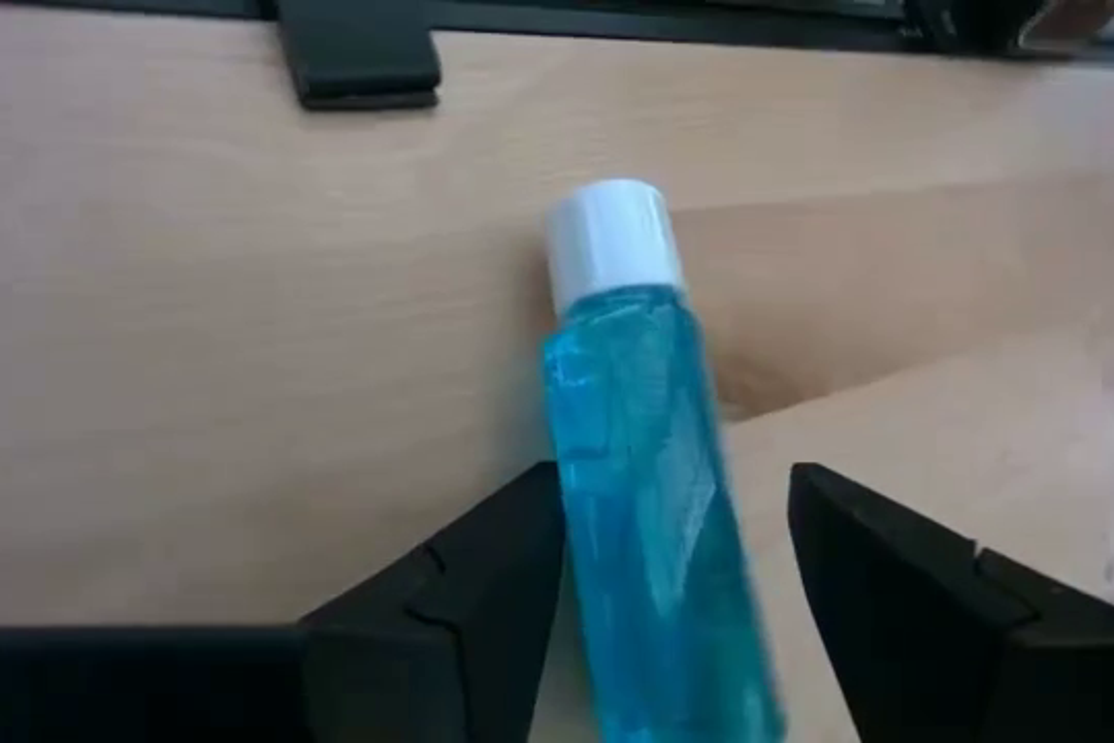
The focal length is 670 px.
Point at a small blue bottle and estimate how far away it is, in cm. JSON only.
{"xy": [673, 630], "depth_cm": 8.9}
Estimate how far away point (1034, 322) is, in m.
0.171
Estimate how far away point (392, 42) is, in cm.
11.1
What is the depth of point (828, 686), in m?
0.117
